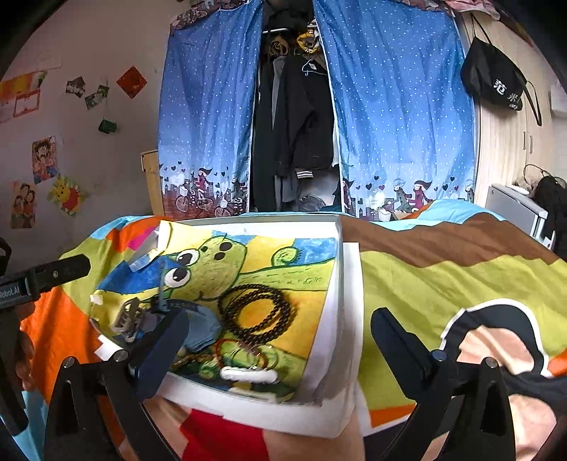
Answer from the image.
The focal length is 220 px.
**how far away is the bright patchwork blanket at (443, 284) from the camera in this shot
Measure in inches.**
around 9.2 in

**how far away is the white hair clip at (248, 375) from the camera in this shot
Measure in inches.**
around 6.8 in

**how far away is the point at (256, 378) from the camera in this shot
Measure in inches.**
around 6.7 in

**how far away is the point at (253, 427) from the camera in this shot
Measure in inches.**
around 6.5 in

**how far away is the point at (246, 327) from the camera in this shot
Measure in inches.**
around 8.9 in

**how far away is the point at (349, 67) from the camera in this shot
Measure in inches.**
around 24.7 in

